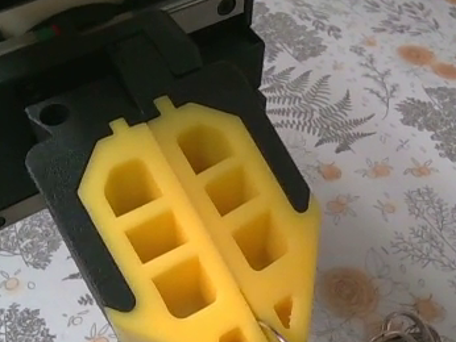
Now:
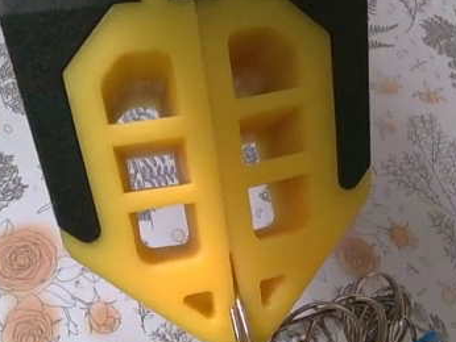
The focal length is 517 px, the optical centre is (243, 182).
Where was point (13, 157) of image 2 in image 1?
[39, 310]
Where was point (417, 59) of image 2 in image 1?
[400, 140]
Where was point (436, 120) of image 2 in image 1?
[433, 190]
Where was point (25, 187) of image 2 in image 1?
[53, 337]
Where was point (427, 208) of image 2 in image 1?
[446, 276]
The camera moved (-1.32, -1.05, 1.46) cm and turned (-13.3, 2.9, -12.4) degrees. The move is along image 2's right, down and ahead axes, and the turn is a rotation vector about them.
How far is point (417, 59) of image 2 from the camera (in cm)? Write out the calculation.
Match in image 1: (400, 140)
Lens distortion: small
Corrected for the turn = (400, 140) rotated by (13.3, -2.9, 12.4) degrees = (396, 51)
Shift in x = 396 − 417 = -21 px
Pixels from centre = 396 − 243 = 153 px
Depth = (focal length × move right − pixels from centre × move ahead) / shift = (517 × (-1.32) − 153 × 1.46) / (-21) = (-682.44 − 223.38) / (-21) = -905.82 / (-21) = 43.1 cm
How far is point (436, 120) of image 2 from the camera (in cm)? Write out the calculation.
Match in image 1: (433, 190)
Lens distortion: small
Corrected for the turn = (433, 190) rotated by (13.3, -2.9, 12.4) degrees = (413, 108)
Shift in x = 413 − 436 = -23 px
Pixels from centre = 413 − 243 = 170 px
Depth = (focal length × move right − pixels from centre × move ahead) / shift = (517 × (-1.32) − 170 × 1.46) / (-23) = (-682.44 − 248.2) / (-23) = -930.64 / (-23) = 40.5 cm
